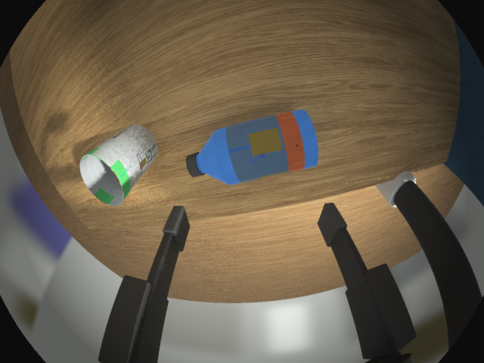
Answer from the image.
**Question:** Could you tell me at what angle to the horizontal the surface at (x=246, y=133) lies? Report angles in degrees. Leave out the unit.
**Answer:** 56

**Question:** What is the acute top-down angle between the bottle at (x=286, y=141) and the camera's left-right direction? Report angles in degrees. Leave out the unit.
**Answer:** 16

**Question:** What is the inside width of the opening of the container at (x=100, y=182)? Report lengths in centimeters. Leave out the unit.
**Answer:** 7

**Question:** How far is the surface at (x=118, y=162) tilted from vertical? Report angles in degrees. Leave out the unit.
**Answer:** 1

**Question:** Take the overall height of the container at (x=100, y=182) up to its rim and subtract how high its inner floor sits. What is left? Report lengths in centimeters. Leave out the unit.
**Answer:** 9

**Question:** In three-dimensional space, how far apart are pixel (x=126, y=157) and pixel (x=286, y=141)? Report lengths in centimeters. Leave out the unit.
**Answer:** 18

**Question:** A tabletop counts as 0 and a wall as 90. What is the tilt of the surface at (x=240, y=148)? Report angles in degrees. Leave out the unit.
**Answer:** 33

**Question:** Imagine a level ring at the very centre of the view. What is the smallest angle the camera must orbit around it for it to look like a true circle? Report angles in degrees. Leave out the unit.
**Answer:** 36

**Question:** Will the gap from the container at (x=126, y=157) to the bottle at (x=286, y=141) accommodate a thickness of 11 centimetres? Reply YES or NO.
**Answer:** NO.

